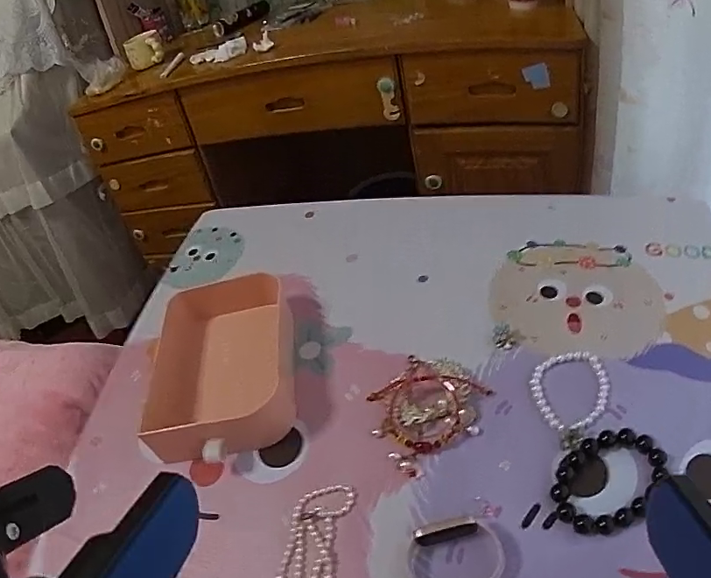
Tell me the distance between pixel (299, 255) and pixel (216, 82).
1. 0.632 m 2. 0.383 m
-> 1
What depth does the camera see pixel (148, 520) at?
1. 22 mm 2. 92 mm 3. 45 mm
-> 2
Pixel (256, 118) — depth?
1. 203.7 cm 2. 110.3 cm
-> 2
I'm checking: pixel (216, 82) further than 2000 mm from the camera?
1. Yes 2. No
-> 2
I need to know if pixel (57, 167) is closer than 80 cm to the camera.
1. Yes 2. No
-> 2
